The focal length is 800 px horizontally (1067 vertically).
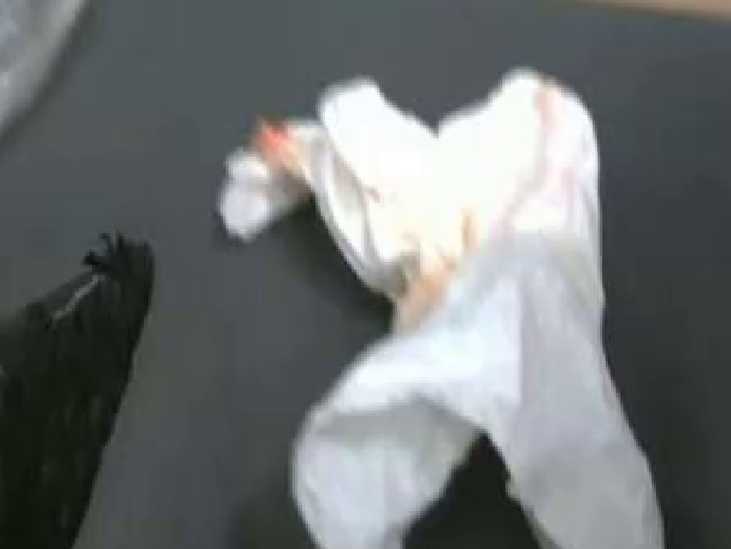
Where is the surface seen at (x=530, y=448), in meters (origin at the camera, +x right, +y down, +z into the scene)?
(0.023, 0.018, 0.110)

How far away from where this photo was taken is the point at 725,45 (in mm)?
229

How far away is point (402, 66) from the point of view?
0.205m

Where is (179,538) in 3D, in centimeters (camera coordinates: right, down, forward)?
(-2.9, 3.1, 12.7)

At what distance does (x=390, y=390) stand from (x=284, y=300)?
0.177ft

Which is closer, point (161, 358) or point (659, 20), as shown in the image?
point (161, 358)

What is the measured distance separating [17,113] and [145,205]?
0.038 metres

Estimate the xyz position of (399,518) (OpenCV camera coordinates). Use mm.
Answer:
(5, 25, 107)

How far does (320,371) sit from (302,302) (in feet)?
0.044

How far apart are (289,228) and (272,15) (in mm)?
63

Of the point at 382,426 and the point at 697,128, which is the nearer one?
the point at 382,426

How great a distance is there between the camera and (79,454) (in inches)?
4.14

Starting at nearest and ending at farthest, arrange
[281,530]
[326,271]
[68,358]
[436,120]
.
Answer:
[68,358] → [281,530] → [326,271] → [436,120]

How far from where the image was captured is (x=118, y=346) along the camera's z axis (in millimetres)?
116

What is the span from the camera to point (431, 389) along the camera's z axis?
107 millimetres

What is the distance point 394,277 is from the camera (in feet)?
0.476

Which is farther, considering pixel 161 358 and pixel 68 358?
pixel 161 358

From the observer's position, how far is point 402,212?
0.460 ft

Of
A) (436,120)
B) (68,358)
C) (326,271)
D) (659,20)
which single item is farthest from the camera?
(659,20)

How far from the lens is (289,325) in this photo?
0.153 metres

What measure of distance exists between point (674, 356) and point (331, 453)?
83 mm

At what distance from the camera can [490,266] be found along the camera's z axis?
12.1 centimetres
